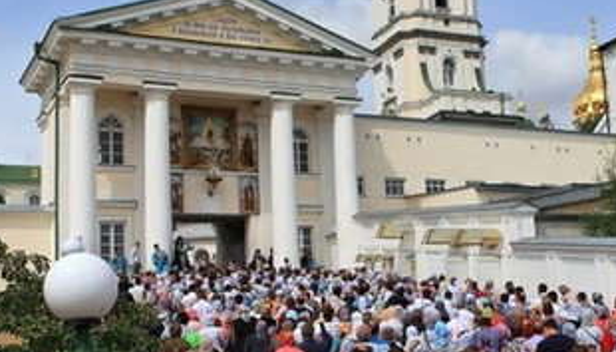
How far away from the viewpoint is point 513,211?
971 inches

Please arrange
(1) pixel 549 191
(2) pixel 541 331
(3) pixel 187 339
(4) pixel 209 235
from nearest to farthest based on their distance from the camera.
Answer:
(2) pixel 541 331
(3) pixel 187 339
(1) pixel 549 191
(4) pixel 209 235

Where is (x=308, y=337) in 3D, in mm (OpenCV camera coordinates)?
(26, 2060, 10709)

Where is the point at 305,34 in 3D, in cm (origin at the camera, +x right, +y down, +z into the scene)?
(-5, -628, 3793)

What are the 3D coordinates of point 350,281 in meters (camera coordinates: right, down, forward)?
(1.11, 2.69, 21.31)

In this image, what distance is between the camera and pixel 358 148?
41.5m

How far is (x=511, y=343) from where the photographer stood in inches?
412

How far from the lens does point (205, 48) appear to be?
36.1m

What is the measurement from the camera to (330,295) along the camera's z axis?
1734 centimetres

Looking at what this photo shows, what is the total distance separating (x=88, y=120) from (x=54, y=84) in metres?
4.95

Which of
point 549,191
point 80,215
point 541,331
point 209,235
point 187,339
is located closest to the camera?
point 541,331

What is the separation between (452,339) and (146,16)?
27327 millimetres

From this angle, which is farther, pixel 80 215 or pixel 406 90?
pixel 406 90

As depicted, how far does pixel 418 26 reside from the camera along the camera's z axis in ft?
212

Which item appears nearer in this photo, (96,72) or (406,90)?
(96,72)

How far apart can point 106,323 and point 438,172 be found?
34.4 meters

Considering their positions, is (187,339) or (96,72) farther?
(96,72)

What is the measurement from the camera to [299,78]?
3782 centimetres

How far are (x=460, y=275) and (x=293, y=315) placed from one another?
14368mm

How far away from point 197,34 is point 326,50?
5.68 m

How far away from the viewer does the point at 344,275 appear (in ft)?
73.8

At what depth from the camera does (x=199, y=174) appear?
37.9 metres

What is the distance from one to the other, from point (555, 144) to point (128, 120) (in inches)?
919
